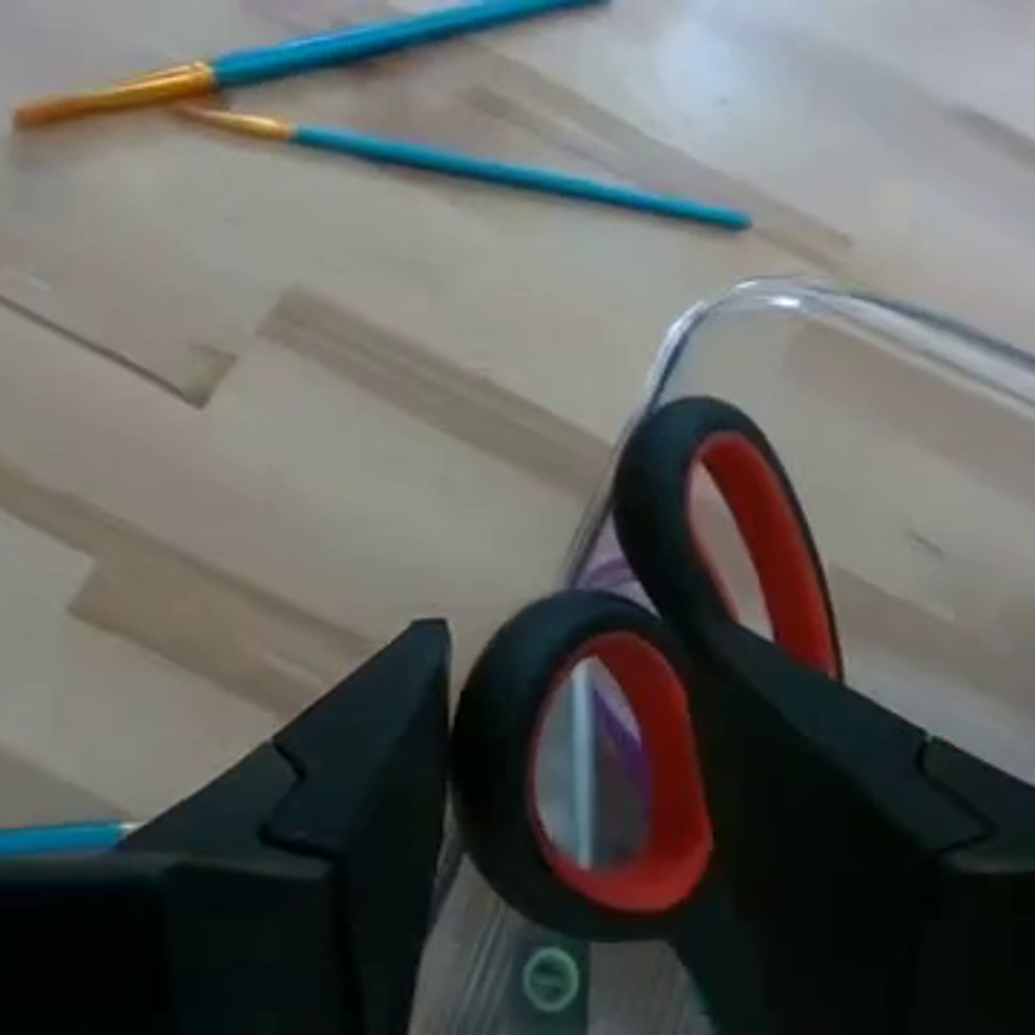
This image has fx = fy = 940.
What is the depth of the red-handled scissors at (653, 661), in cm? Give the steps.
Real span ≈ 7.3 cm
Opposite edges: (604, 937), (701, 400)
Span in pixels = sqrt((701 - 604)^2 + (937 - 400)^2) = 546 px
Distance = focal length * real span / span in pixels = 940 * 7.3 / 546 = 12.6 cm
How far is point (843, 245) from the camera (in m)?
0.281
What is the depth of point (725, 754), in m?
0.093
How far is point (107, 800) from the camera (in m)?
0.198
